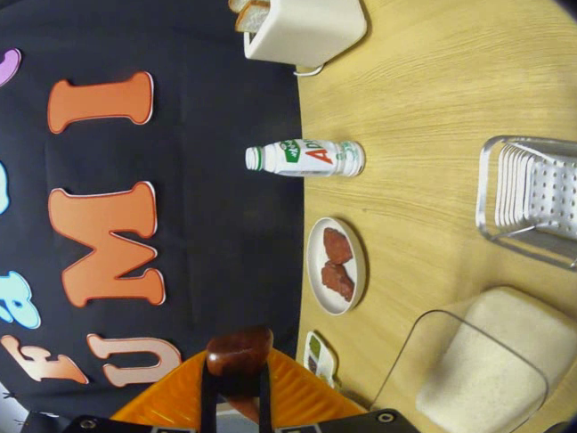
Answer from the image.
* **range to the point at x=214, y=89:** 65.2 cm
* **sensor-to-point at x=128, y=130 distance:** 59.7 cm
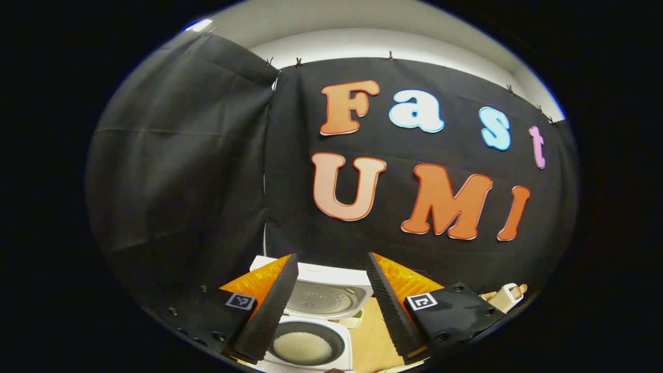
* **range to the point at x=317, y=208:** 78.3 cm
* **sensor-to-point at x=392, y=306 distance:** 6.6 cm
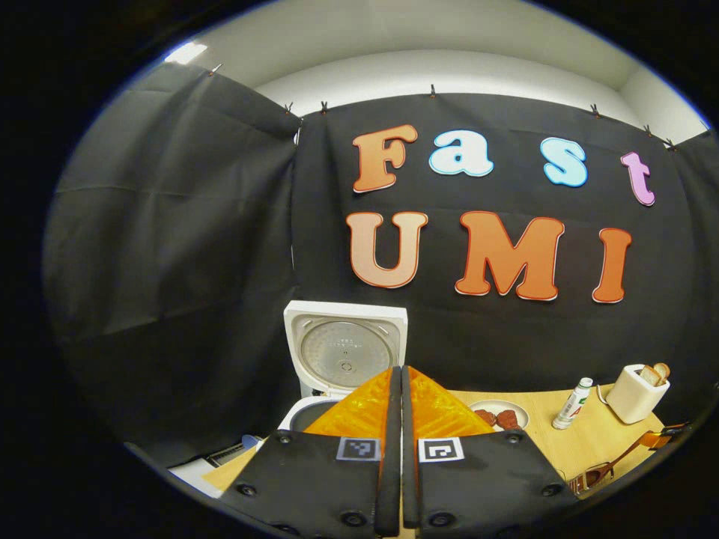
* **range to the point at x=219, y=385:** 66.2 cm
* **sensor-to-point at x=277, y=179 distance:** 97.2 cm
